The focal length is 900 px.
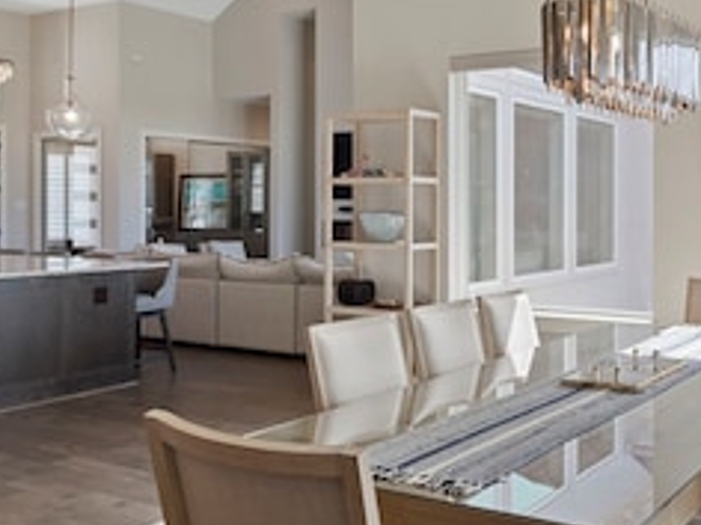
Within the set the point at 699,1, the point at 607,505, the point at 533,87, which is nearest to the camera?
the point at 607,505

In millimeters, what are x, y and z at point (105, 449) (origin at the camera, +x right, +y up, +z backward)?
(-1221, -944, -4822)

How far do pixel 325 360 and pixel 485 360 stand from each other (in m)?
0.90

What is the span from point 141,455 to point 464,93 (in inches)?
115

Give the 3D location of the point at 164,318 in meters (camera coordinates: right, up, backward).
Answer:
(-1.40, -0.42, -7.22)

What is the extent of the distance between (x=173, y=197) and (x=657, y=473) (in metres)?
10.3

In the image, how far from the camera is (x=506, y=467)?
6.07 feet

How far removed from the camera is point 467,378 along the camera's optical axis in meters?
2.82

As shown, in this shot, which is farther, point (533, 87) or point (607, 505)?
point (533, 87)

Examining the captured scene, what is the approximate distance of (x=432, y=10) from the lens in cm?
578

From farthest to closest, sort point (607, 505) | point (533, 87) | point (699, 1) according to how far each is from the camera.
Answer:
1. point (533, 87)
2. point (699, 1)
3. point (607, 505)

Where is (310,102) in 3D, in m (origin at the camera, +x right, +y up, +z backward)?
(-0.44, 1.97, -10.96)

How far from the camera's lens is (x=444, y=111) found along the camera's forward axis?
577 cm

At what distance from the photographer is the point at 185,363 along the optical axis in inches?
285

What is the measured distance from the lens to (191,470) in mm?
1450

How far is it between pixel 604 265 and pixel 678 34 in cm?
416

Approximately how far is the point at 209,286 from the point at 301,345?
1.07 m

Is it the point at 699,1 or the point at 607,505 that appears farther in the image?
the point at 699,1

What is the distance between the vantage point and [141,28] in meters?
10.6

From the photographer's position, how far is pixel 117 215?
10.5 metres

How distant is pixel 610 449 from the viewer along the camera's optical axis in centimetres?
197

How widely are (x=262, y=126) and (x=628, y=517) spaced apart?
432 inches
